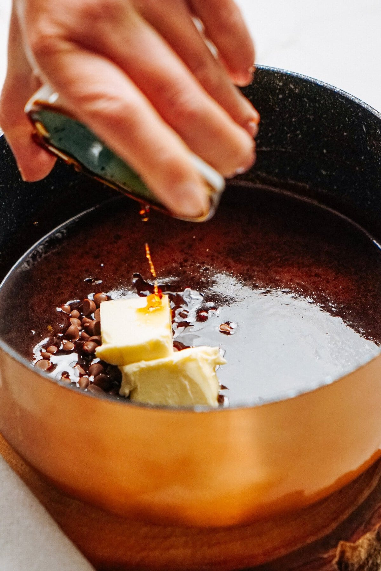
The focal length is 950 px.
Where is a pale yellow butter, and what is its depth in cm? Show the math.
Position in the image: (175, 378)
Edge pixels: (120, 386), (225, 361)
Size in pixels = sqrt((225 - 120)^2 + (386 - 361)^2) = 108 px
Physical size ≈ 4.2 cm
Depth = focal length * physical size / size in pixels = 950 * 4.2 / 108 = 36.9 cm
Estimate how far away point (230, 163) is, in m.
0.292
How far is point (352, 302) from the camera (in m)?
0.442
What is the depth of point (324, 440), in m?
0.302
